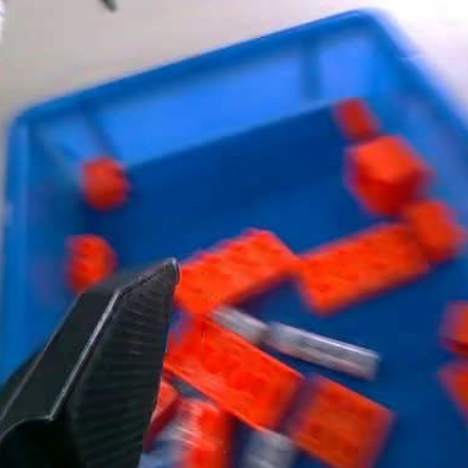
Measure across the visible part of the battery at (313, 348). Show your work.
Real size ≈ 5.1 cm
Edges: (269, 335), (376, 366)
Size in the image = √((376 - 269)² + (366 - 335)²) = 111 px
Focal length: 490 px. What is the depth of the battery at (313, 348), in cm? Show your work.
Distance from the camera = focal length · real size / size in the image = 490 · 5.1 / 111 = 22.5 cm
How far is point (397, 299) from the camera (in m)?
0.232
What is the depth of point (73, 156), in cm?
30.0
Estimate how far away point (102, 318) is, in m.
0.069
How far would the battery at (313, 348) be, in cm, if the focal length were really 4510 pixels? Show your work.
Distance from the camera = focal length · real size / size in the image = 4510 · 5.1 / 111 = 207.2 cm
